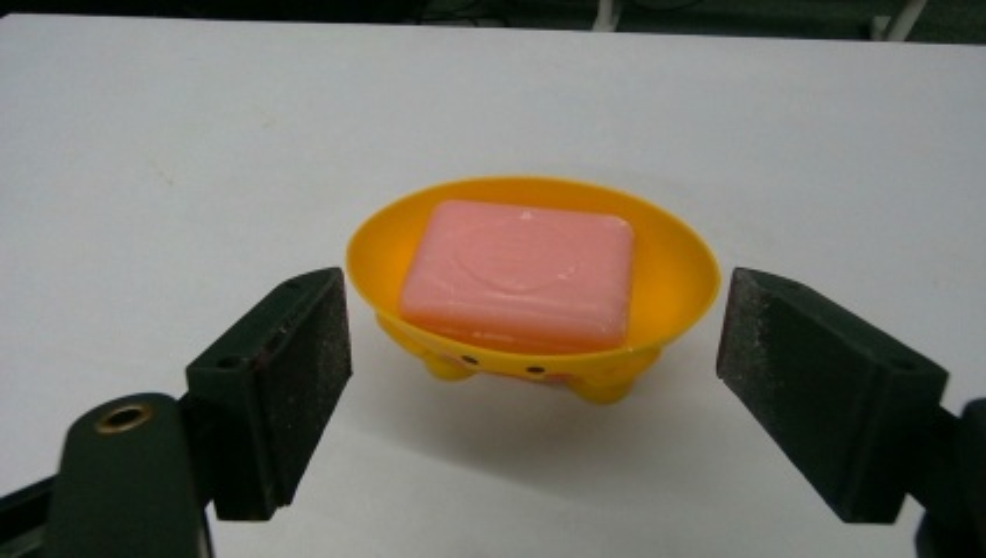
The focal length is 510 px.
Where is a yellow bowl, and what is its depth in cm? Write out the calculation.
Position in the image: (675, 270)
Edges: (347, 254), (705, 310)
Span in pixels = √((705 - 347)² + (310 - 254)²) = 362 px
True span ≈ 12.1 cm
Depth = focal length × true span / span in pixels = 510 × 12.1 / 362 = 17.0 cm
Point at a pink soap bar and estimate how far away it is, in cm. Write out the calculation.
Position in the image: (519, 273)
Edges: (411, 268), (628, 289)
Span in pixels = √((628 - 411)² + (289 - 268)²) = 218 px
True span ≈ 7.4 cm
Depth = focal length × true span / span in pixels = 510 × 7.4 / 218 = 17.3 cm
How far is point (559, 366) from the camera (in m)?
0.154
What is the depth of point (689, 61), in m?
0.317
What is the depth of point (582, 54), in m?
0.333
